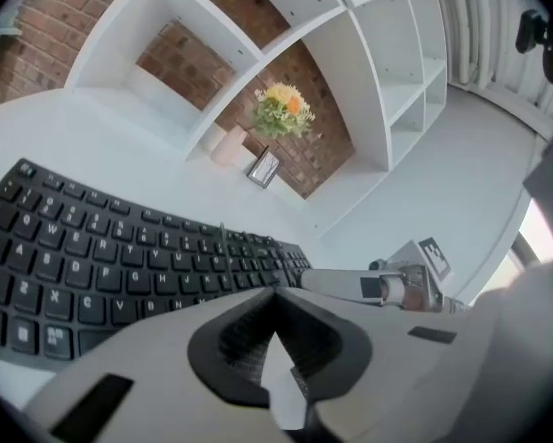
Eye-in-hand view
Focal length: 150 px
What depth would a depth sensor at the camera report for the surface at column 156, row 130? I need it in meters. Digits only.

0.231

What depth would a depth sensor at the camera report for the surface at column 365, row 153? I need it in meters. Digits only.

0.683

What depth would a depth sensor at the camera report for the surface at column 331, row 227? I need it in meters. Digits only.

0.746

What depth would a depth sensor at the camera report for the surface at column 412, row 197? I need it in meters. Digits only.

0.588

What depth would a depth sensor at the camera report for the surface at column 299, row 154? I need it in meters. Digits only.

0.718

